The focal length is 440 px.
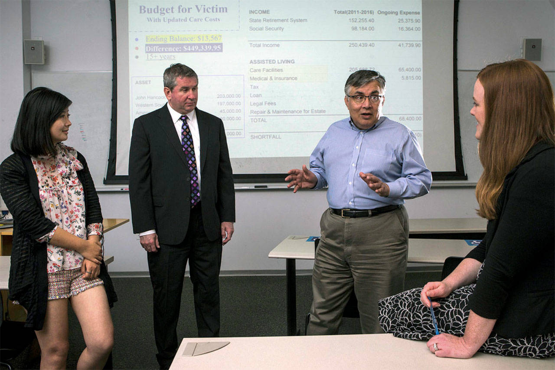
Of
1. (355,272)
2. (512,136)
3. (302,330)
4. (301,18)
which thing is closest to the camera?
(512,136)

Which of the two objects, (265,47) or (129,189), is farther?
(265,47)

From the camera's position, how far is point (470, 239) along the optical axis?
3236mm

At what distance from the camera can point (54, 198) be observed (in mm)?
1800

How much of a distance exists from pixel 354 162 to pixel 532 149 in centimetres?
106

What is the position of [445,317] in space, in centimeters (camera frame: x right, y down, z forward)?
(47, 37, 121)

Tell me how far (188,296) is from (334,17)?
2961 mm

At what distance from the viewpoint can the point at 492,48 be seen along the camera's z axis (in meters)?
4.40

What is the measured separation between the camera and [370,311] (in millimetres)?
2049

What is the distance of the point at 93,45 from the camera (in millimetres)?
4258

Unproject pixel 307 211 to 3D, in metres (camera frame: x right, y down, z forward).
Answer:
(0.30, 0.27, 4.44)

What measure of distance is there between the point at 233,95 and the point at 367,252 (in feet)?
8.74

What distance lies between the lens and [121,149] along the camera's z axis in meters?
4.25

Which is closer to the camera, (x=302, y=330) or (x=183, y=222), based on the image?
(x=183, y=222)

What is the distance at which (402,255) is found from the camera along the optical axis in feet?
6.70

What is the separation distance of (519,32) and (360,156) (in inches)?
134

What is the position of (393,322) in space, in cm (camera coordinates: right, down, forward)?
(35, 41, 131)

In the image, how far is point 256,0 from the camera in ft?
13.8

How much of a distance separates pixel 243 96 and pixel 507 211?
11.3 feet

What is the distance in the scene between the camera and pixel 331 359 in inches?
45.6

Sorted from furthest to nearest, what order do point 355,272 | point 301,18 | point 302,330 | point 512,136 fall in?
point 301,18 > point 302,330 > point 355,272 > point 512,136

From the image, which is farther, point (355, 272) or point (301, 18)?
point (301, 18)

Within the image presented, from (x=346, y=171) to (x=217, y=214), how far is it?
775 millimetres
